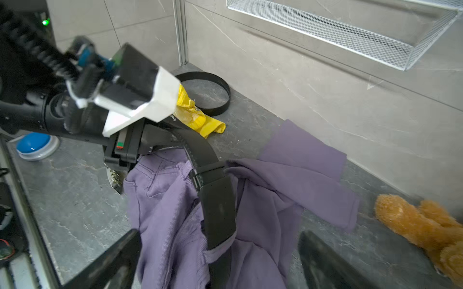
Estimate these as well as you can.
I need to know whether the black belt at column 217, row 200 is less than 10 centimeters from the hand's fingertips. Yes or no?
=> Yes.
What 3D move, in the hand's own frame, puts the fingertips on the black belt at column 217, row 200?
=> 0.6 centimeters to the left, 2.5 centimeters down and 5.3 centimeters forward.
